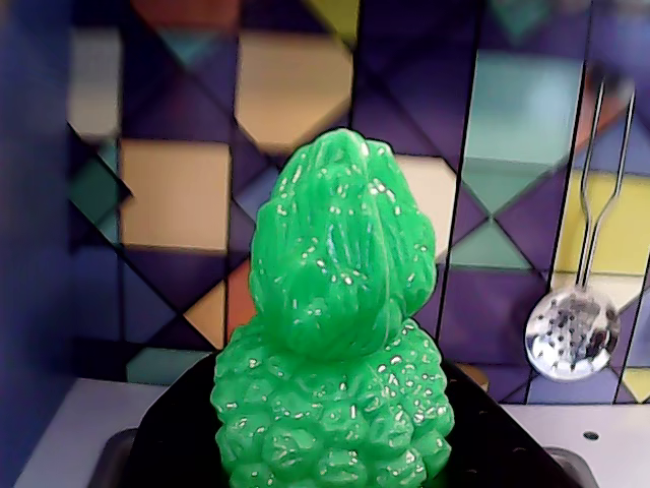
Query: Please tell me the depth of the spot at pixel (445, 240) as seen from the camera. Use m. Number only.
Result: 0.551
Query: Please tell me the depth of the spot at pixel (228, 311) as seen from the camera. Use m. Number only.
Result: 0.557
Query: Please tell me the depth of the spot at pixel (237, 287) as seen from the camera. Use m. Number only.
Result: 0.550
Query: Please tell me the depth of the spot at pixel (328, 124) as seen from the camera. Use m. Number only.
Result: 0.508
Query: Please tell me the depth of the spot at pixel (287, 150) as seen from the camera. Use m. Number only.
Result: 0.513
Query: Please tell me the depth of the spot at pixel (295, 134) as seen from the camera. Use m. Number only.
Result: 0.510
